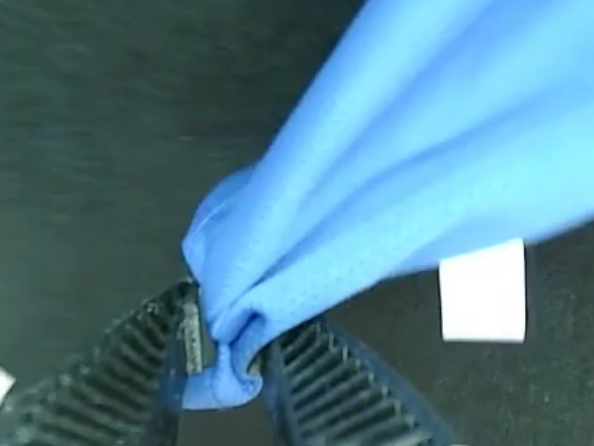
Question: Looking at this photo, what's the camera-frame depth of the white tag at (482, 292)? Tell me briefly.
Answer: 17.2 cm.

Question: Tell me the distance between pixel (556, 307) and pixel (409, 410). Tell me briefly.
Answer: 9.8 cm

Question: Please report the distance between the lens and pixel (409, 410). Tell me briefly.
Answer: Its depth is about 9.2 cm.

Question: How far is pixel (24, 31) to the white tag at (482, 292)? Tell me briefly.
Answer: 13.0 cm

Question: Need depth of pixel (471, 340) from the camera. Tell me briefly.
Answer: It's about 17.9 cm away.

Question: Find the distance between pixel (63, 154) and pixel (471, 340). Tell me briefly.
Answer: Best guess: 11.9 cm.

